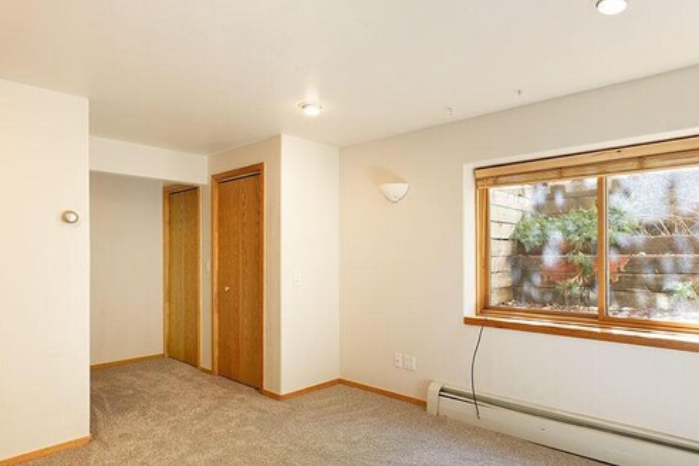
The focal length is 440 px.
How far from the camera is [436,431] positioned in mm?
3149

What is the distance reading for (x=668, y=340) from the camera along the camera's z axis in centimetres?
252

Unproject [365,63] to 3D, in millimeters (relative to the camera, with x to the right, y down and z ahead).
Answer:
(94, -935, 2528)

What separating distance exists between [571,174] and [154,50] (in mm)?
2691

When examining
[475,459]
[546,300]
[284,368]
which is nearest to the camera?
[475,459]

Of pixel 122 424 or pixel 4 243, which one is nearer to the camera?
pixel 4 243

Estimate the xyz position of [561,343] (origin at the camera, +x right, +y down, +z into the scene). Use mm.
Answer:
(1454, 755, 2957)

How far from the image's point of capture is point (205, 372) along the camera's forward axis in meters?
4.76

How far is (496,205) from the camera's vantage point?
11.7 ft

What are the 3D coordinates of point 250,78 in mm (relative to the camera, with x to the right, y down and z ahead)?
(-590, -920, 2755)

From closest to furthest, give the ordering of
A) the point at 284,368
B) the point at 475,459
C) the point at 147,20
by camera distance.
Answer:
the point at 147,20
the point at 475,459
the point at 284,368

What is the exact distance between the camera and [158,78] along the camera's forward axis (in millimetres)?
2750

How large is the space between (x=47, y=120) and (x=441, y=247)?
292 centimetres

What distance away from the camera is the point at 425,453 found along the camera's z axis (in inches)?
110

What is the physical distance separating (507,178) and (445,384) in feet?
5.57

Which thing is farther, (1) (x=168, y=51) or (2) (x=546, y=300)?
(2) (x=546, y=300)

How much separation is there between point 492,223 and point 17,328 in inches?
133

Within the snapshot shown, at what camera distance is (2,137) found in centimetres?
280

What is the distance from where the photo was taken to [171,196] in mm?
5532

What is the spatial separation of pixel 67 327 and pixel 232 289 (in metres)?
1.66

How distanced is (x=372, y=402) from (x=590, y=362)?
5.87 feet

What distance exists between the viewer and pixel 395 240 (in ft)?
13.0

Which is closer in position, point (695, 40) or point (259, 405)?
point (695, 40)
